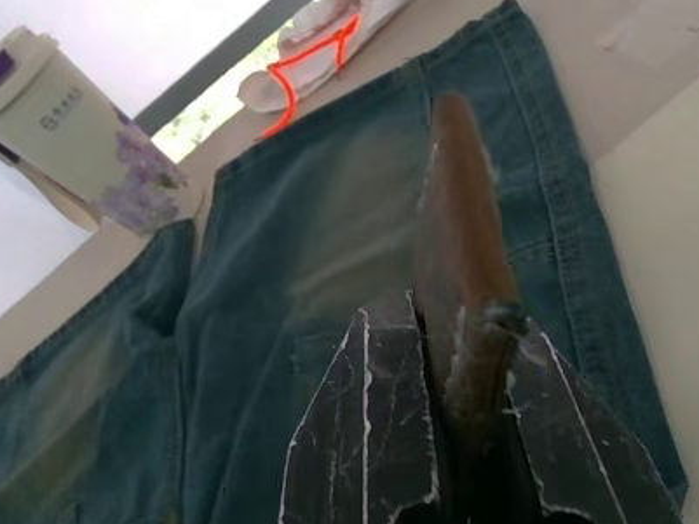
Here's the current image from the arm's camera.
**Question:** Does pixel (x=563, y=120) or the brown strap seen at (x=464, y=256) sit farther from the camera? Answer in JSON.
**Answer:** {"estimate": "pixel (x=563, y=120)"}

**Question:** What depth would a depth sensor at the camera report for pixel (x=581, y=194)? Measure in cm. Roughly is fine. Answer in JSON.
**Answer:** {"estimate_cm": 30}

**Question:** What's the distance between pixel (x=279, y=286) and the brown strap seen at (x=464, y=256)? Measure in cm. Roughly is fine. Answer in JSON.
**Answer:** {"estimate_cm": 35}

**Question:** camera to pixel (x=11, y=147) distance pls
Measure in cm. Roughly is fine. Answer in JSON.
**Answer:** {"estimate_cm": 52}

